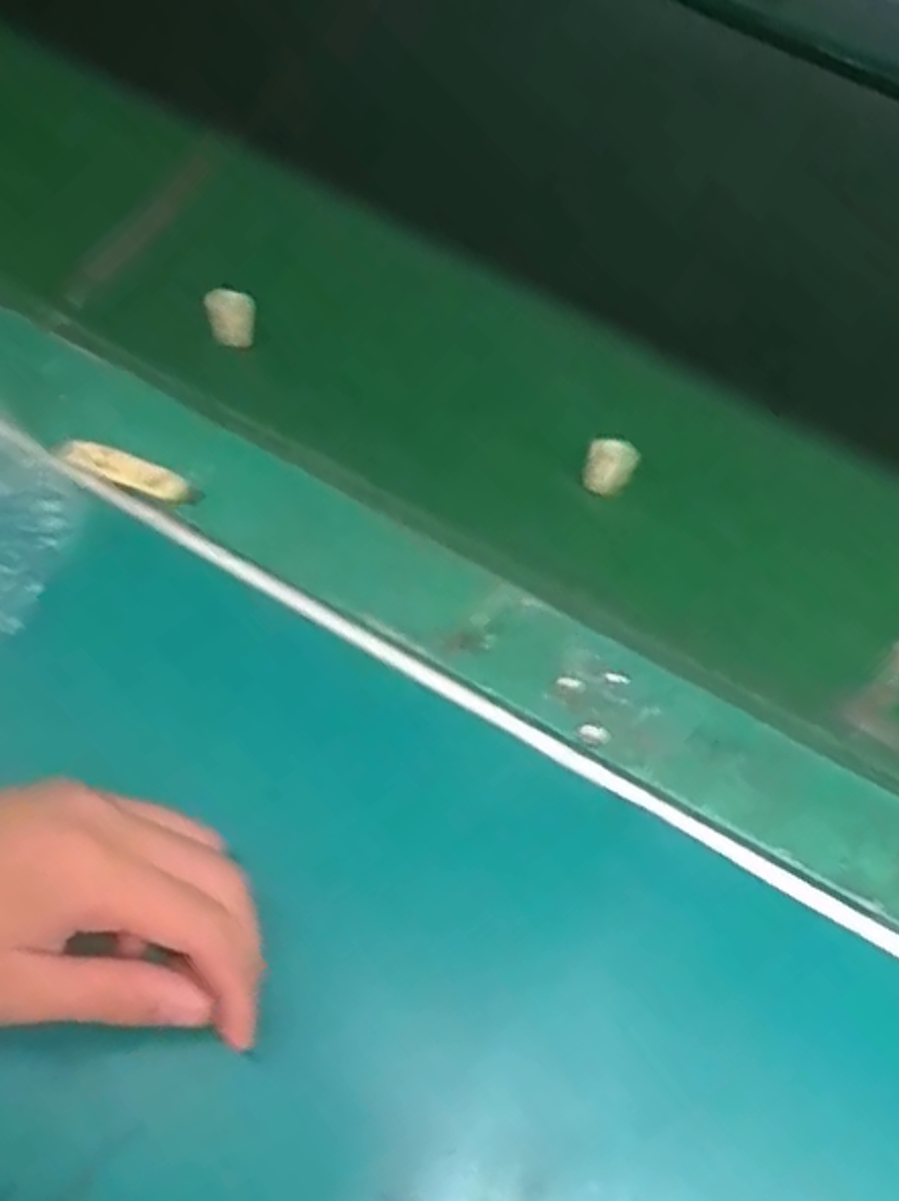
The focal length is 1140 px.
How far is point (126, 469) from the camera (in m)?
0.492
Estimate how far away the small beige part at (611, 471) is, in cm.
50.7
